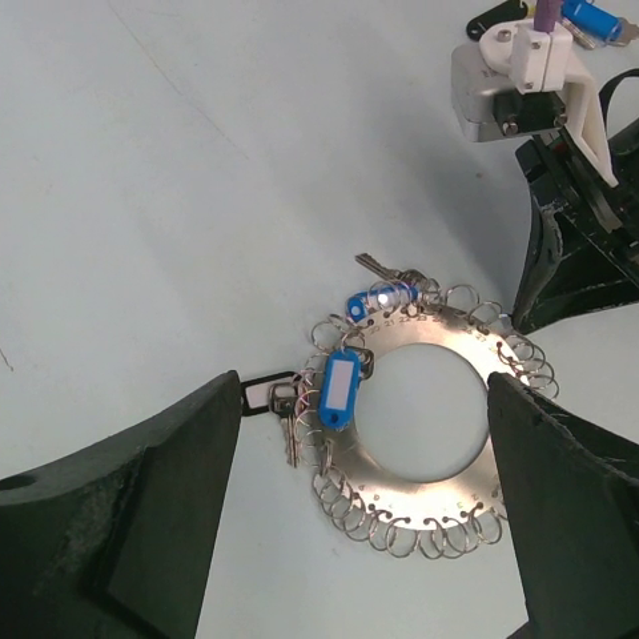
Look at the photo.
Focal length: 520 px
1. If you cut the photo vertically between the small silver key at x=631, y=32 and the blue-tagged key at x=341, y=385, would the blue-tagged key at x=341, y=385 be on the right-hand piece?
No.
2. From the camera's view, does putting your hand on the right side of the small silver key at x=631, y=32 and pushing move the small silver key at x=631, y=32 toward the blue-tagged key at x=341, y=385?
Yes.
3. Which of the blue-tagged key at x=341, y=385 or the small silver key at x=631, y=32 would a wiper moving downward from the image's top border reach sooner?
The small silver key.
